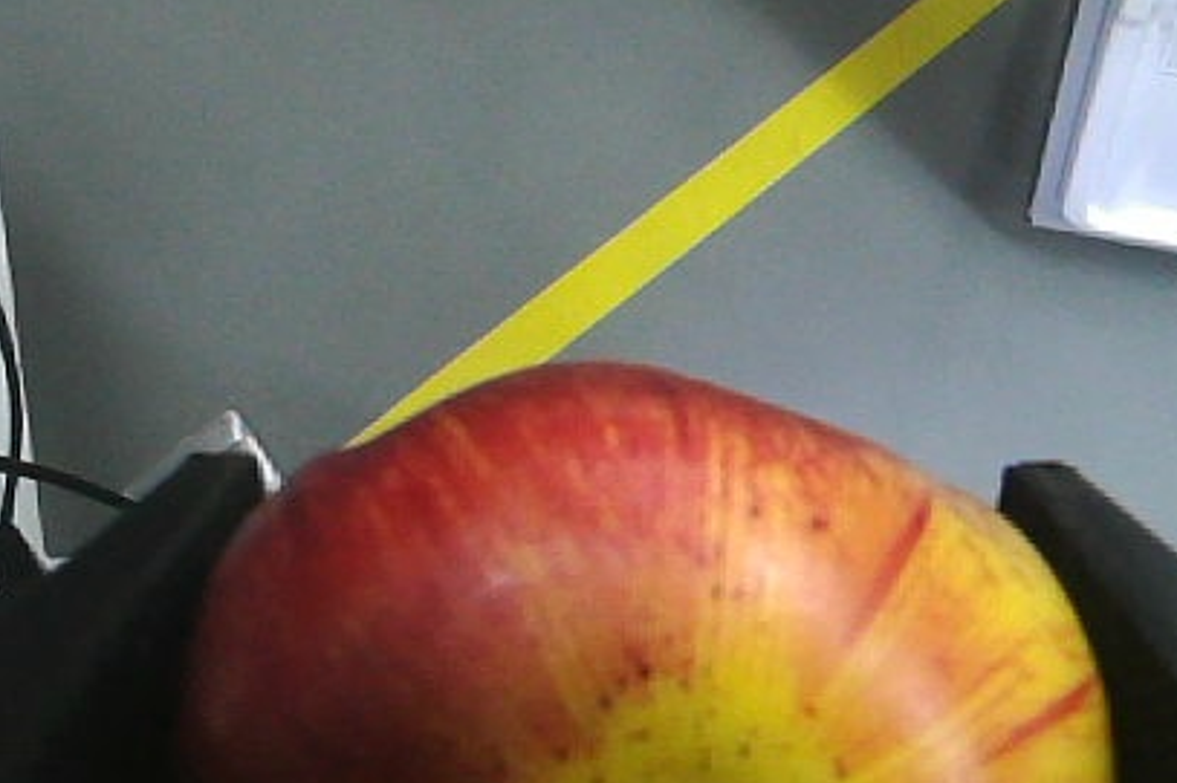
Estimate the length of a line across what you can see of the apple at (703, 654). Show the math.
Real size ≈ 6.1 cm
Edge pixels: (192, 654), (1088, 654)
Size in the image = 1088 − 192 = 896 px
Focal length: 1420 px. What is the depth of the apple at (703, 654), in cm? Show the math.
Depth = focal length × real size ÷ size in the image = 1420 × 6.1 ÷ 896 = 9.7 cm
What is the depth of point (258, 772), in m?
0.091
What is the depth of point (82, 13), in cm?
149.6
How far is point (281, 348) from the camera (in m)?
1.244
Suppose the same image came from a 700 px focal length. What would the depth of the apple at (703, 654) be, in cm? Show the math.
Depth = focal length × real size ÷ size in the image = 700 × 6.1 ÷ 896 = 4.8 cm
